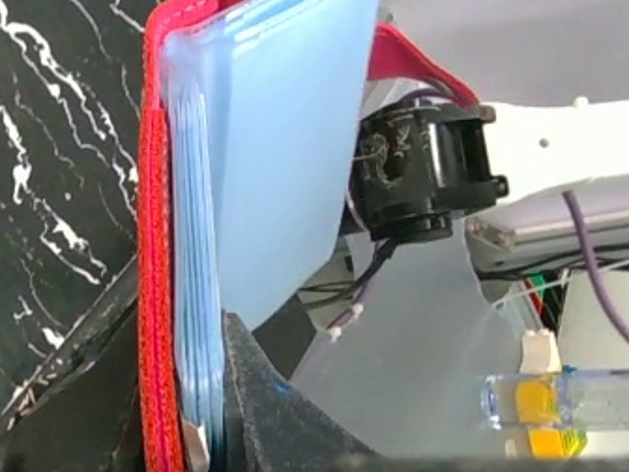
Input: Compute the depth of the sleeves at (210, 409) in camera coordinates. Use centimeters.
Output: Approx. 9.1 cm
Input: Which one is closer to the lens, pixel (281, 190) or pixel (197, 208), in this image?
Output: Pixel (197, 208)
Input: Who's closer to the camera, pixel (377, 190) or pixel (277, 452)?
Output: Pixel (277, 452)
